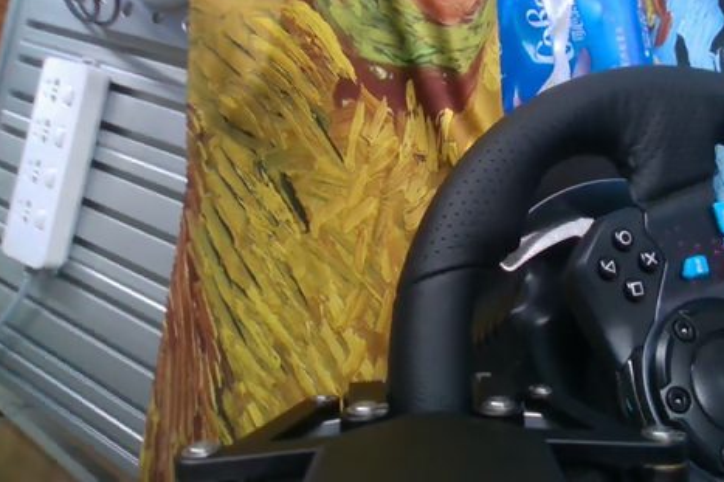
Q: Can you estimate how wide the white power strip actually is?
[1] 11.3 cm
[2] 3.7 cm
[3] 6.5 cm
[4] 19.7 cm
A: 3
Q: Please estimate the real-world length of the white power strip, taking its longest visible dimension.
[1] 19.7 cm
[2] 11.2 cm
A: 1
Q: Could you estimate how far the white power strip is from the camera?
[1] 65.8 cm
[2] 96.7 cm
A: 1
